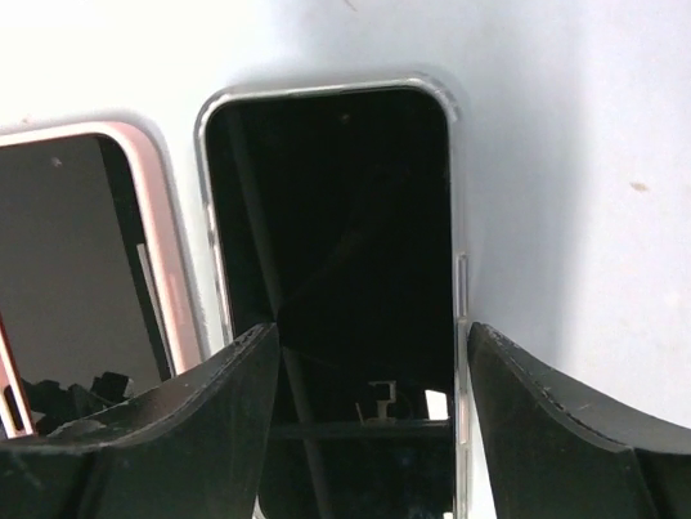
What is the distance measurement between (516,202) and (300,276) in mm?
68

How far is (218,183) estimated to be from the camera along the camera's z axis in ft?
0.515

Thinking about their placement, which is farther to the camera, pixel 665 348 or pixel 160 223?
pixel 160 223

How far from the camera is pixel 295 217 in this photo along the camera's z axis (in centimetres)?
15.2

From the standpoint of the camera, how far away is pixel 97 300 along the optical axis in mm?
178

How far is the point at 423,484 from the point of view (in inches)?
6.40

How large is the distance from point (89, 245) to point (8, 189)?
3.4 cm

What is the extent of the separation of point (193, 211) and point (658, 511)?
152 millimetres

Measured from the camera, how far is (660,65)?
125mm

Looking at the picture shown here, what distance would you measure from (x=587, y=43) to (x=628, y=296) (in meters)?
0.070

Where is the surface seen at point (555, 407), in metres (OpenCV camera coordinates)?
(0.035, 0.025, 0.082)

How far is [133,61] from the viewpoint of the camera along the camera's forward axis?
0.541ft

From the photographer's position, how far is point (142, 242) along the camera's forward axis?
16.8cm

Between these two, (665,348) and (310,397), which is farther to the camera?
(310,397)

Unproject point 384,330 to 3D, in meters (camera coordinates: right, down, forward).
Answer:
(0.012, 0.022, 0.153)

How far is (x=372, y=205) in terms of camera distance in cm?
14.5

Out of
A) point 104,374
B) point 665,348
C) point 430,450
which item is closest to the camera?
point 665,348
